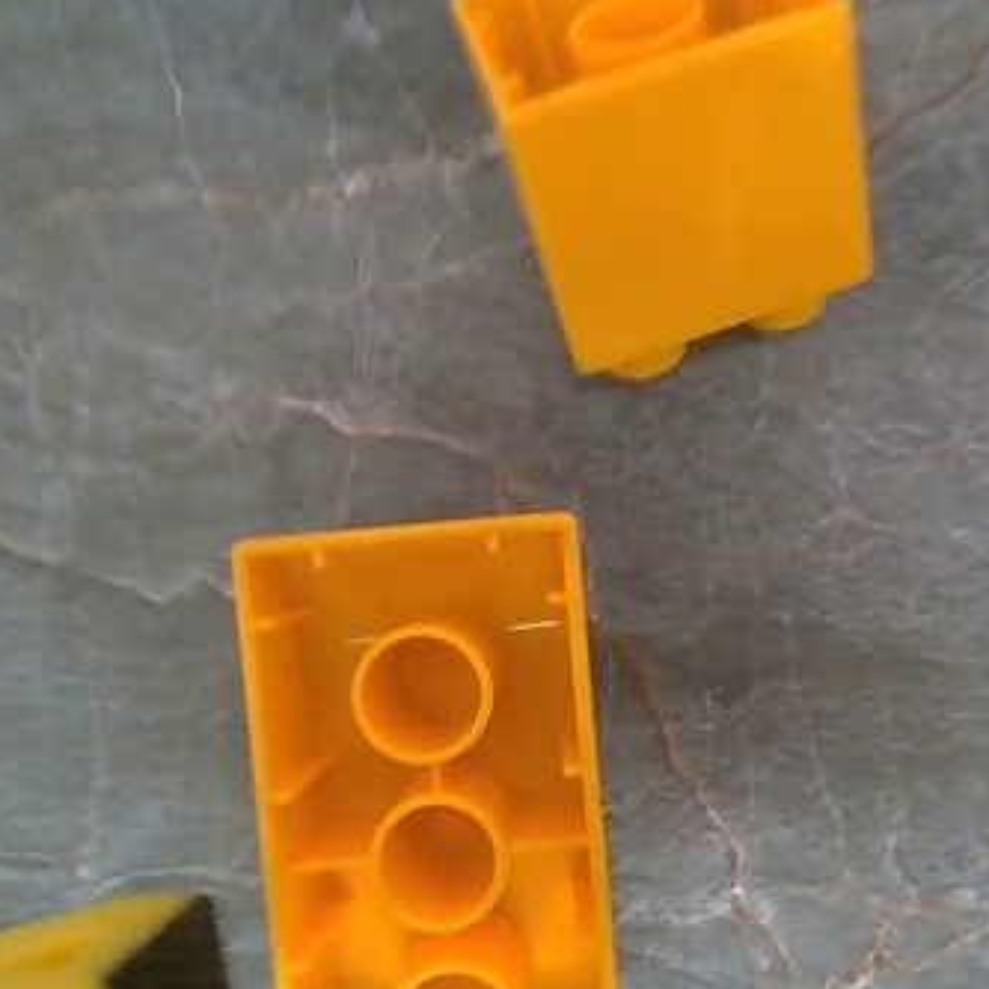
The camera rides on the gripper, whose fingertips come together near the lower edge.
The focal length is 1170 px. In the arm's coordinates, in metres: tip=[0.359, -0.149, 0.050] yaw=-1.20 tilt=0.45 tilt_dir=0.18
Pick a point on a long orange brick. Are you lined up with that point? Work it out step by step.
Long orange brick: pixel (435, 859)
Where the gripper would land: (621, 886)
Error right in the image ≈ -0.017 m
Error up in the image ≈ 0.002 m
Image right, in the arm's axes = (cos(yaw), sin(yaw)) = (cos(-1.20), sin(-1.20)) = (0.362, -0.932)
Image up, in the arm's axes = (-sin(yaw), cos(yaw)) = (0.932, 0.362)
Move = error right × image right + error up × image up = -0.017 × (0.362, -0.932) + 0.002 × (0.932, 0.362) = (-0.004, 0.017) m
New position = tip + move = (0.359, -0.149) + (-0.004, 0.017) = (0.355, -0.132) m
Distance to move = √((-0.004)² + 0.017²) = 0.017 m
Lined up (within 0.02 m)? 0.017 < 0.02, so yes
